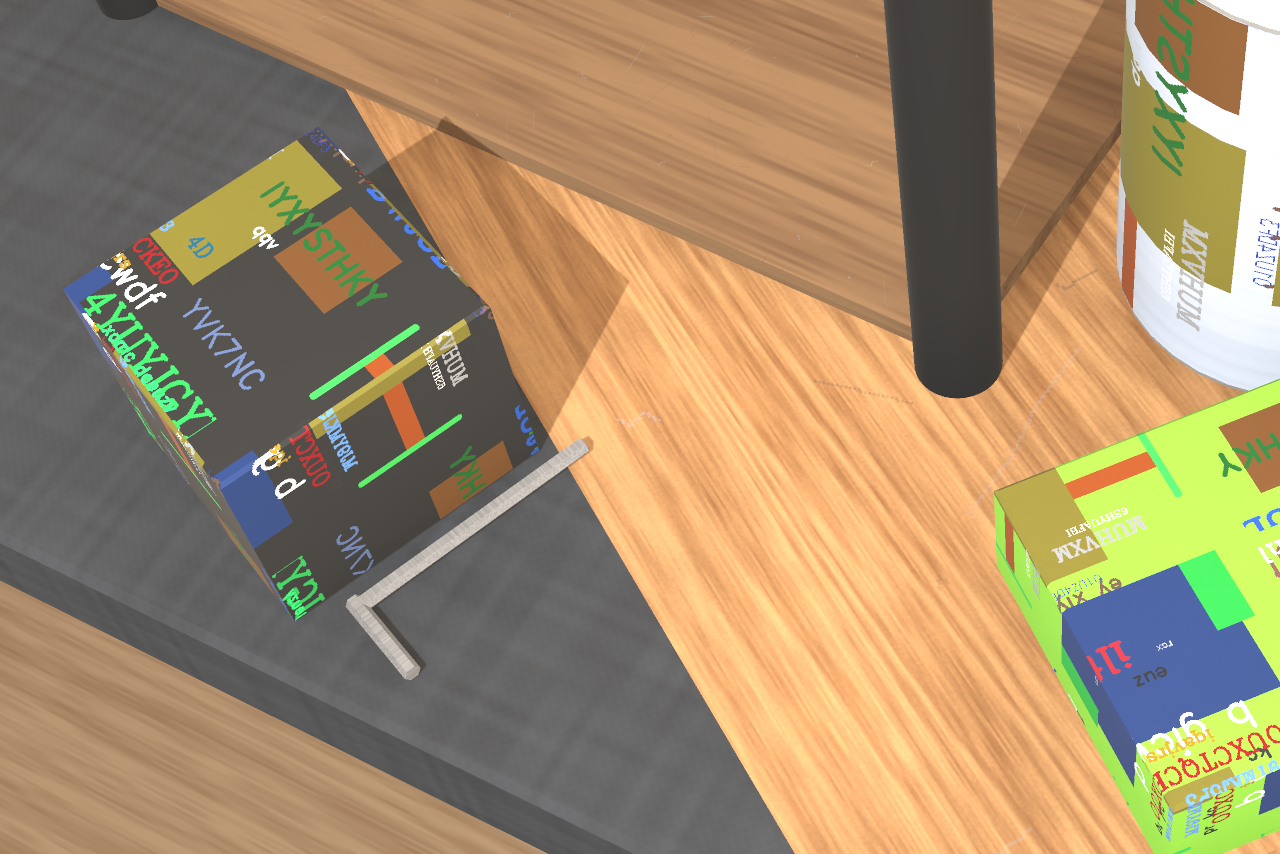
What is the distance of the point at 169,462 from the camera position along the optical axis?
48.1 cm

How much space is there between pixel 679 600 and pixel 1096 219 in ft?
0.414

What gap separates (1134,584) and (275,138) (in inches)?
9.50

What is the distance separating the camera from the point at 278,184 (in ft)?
1.482

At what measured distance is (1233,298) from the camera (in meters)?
0.423

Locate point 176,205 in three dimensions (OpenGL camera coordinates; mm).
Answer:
(-109, 52, -523)

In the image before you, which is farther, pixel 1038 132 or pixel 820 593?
pixel 1038 132

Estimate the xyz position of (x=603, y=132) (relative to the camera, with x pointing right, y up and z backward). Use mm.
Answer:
(-8, 67, -508)

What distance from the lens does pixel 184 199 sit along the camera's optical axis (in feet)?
1.719

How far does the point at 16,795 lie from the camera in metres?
1.534

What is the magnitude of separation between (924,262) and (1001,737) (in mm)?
91

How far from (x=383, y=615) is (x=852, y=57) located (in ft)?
0.557

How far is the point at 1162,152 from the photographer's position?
1.340ft

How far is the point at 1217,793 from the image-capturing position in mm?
373

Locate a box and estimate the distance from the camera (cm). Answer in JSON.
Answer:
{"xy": [309, 368], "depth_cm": 42.4}

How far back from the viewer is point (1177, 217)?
417 mm

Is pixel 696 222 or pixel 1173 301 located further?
pixel 696 222

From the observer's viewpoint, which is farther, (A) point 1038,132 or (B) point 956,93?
(A) point 1038,132
